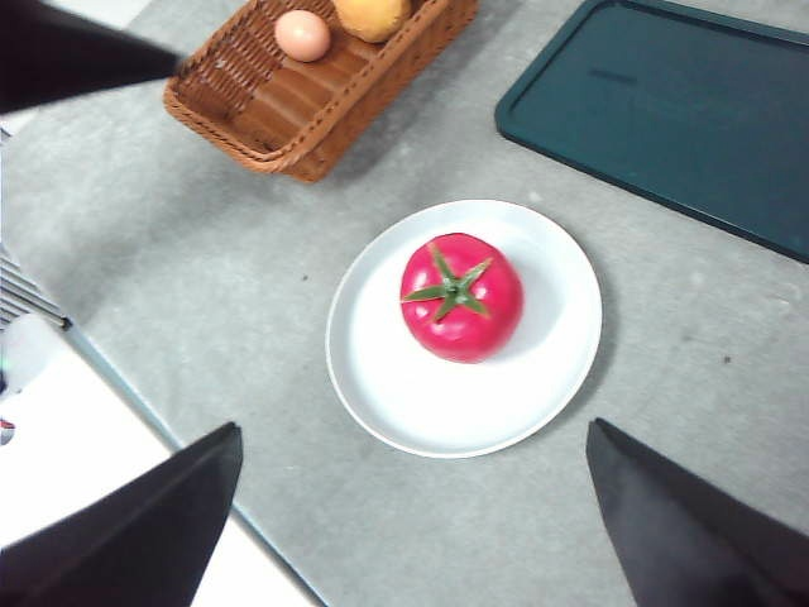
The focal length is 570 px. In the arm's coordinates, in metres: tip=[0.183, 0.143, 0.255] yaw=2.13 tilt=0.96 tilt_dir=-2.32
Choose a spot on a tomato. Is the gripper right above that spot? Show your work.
Tomato: at (462, 297)
Where the gripper would land: (559, 566)
Error right in the picture ≈ -0.030 m
Error up in the picture ≈ 0.138 m
Picture right, in the arm's axes = (cos(yaw), sin(yaw)) = (cos(2.13), sin(2.13)) = (-0.531, 0.848)
Picture up, in the arm's axes = (-sin(yaw), cos(yaw)) = (-0.848, -0.531)
Move = error right * picture right + error up * picture up = -0.030 * (-0.531, 0.848) + 0.138 * (-0.848, -0.531) = (-0.101, -0.099) m
Goal = tip + move = (0.183, 0.143) + (-0.101, -0.099) = (0.082, 0.044) m
Distance to move = sqrt((-0.101)^2 + (-0.099)^2) = 0.141 m
Lined up (within 0.02 m)? 0.141 >= 0.02, so no
